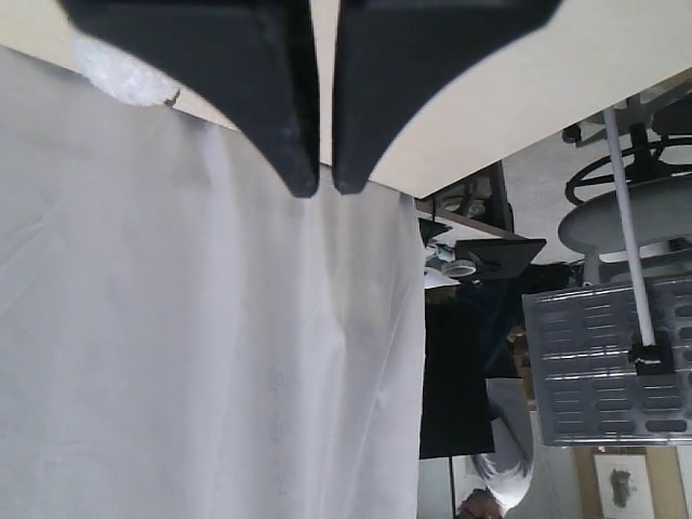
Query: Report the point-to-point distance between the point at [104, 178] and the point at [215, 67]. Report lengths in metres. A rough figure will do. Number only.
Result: 0.74
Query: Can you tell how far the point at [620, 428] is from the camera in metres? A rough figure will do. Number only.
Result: 0.92
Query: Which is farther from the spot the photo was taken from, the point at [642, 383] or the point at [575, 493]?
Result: point at [575, 493]
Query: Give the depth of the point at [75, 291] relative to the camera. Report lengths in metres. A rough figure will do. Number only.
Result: 0.66
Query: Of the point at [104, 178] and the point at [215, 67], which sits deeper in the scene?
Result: point at [104, 178]
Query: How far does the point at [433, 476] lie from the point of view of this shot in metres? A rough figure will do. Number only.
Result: 3.88
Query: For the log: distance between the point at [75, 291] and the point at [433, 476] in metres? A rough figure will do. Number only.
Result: 3.64
